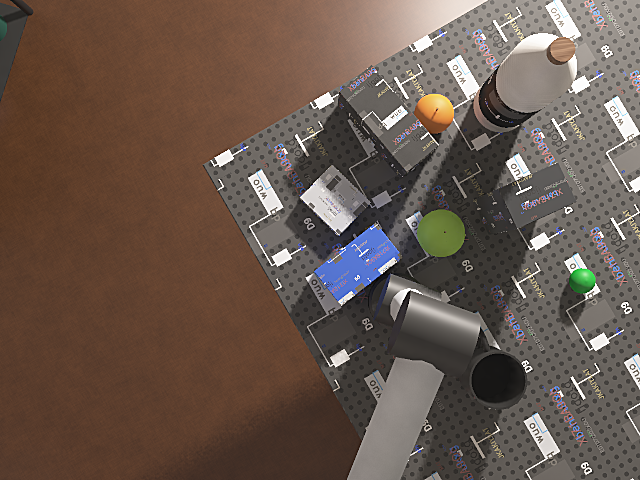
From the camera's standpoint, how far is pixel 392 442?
76.6 cm

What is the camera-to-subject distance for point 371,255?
112.8cm

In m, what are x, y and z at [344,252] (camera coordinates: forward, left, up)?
(1.128, -0.037, -0.019)

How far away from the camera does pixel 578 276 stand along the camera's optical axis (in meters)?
1.164

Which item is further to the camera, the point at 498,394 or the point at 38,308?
the point at 38,308

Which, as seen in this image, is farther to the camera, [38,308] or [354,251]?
[38,308]

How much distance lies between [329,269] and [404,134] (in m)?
0.231

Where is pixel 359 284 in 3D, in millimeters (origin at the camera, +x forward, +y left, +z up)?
(1126, -59, -67)

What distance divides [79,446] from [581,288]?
1.473 m

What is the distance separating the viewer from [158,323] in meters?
2.068

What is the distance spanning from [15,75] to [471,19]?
4.618ft

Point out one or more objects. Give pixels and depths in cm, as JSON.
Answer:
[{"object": "box", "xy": [525, 200], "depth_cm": 103.0}]

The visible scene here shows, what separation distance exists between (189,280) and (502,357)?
1098mm

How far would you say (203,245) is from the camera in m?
2.076

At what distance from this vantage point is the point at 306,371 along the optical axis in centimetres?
206.2

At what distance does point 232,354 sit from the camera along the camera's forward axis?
2064 mm

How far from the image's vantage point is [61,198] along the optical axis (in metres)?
2.081

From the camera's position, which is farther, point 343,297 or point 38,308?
point 38,308
